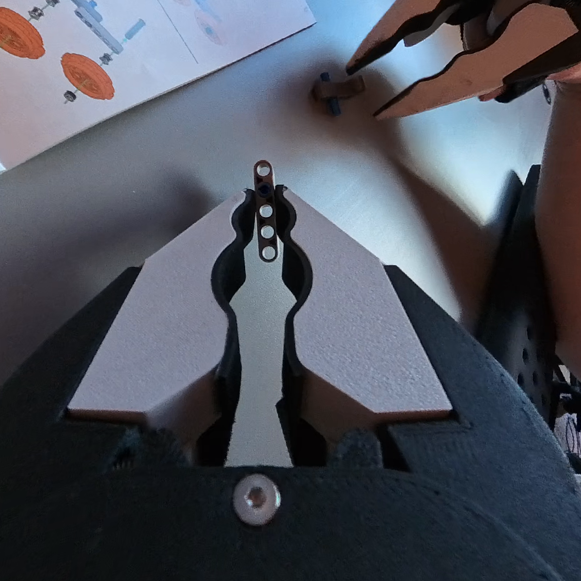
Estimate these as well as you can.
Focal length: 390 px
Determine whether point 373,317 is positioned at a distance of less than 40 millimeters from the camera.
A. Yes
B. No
B
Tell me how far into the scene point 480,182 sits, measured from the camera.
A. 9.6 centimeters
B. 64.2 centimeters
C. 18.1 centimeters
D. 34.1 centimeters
D
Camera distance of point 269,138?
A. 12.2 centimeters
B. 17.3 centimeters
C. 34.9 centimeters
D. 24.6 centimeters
B
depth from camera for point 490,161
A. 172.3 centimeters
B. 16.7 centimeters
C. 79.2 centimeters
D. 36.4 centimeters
D
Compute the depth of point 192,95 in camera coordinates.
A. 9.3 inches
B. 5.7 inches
B
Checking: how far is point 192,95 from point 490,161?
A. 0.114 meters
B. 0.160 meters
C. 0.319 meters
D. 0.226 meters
C
